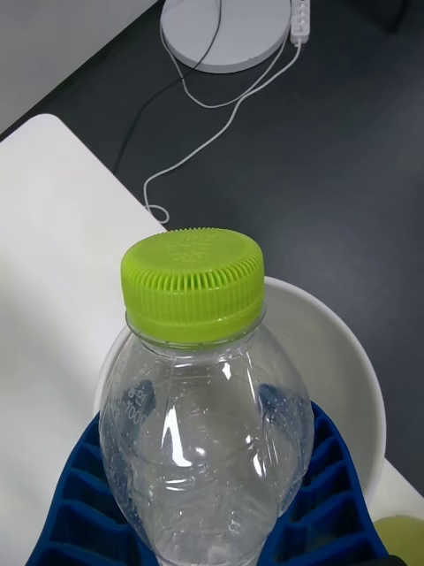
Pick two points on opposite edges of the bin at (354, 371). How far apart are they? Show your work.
Real size ≈ 13.6 cm
Edges: (283, 281), (384, 459)
Size in pixels = sqrt((384 - 283)^2 + (459 - 281)^2) = 205 px
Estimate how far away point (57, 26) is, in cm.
136.3
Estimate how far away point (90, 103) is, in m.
1.520
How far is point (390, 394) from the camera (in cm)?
111.0
